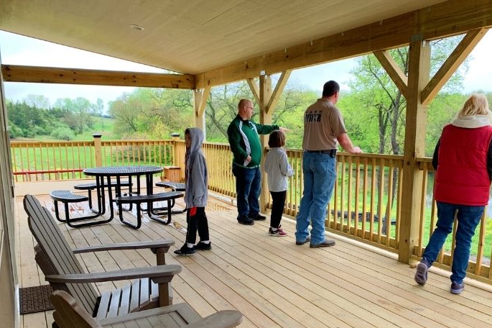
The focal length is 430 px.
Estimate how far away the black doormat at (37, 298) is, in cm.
343.9
